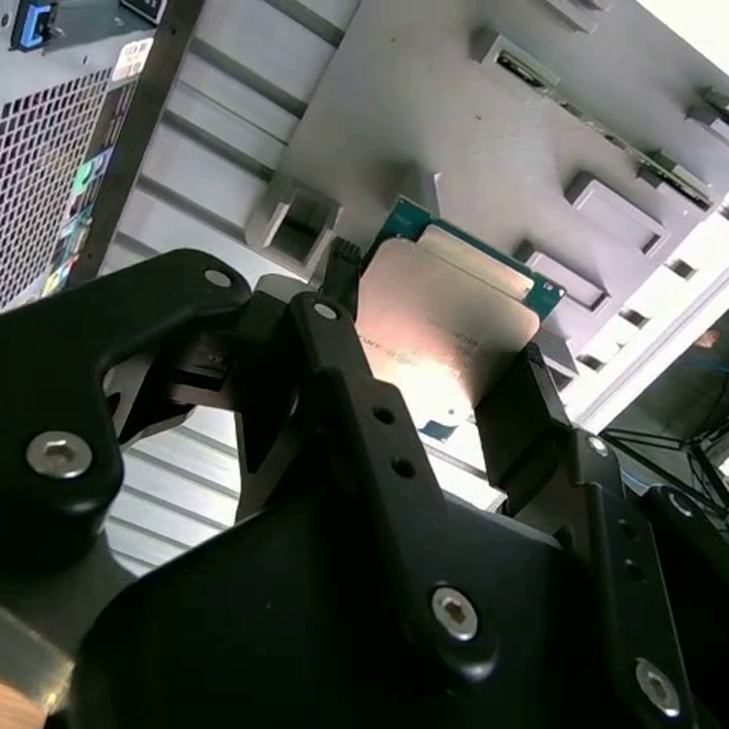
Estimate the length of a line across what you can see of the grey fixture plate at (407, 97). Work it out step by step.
True size ≈ 21.7 cm
Opposite edges: (340, 46), (696, 223)
Size in pixels = √((696 − 340)² + (223 − 46)²) = 398 px
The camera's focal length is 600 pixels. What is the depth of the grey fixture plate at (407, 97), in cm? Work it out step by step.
Depth = focal length × true size ÷ size in pixels = 600 × 21.7 ÷ 398 = 32.7 cm
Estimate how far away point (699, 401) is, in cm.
144.5
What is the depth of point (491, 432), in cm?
14.4
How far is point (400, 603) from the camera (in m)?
0.063
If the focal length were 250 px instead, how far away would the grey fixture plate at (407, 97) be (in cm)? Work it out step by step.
Depth = focal length × true size ÷ size in pixels = 250 × 21.7 ÷ 398 = 13.6 cm
